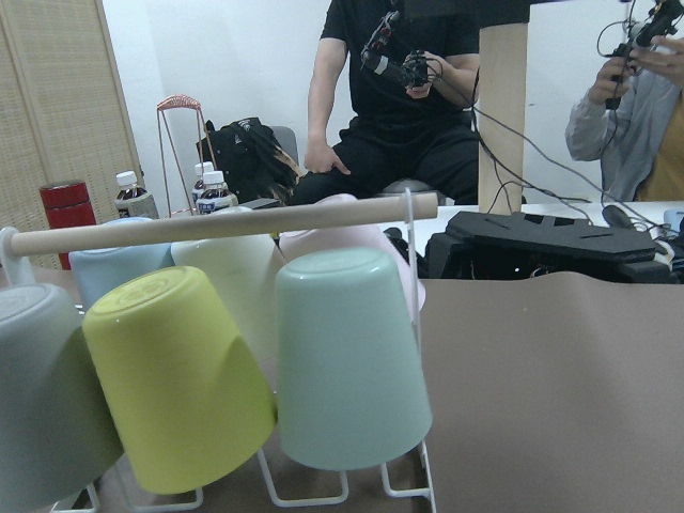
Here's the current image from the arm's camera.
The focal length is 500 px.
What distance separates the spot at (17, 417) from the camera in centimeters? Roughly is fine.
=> 21 cm
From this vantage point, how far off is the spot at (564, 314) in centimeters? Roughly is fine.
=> 48 cm
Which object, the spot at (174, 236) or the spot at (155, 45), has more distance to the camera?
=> the spot at (155, 45)
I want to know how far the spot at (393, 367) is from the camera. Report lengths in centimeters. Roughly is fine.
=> 22 cm
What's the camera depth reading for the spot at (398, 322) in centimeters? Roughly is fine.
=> 22 cm
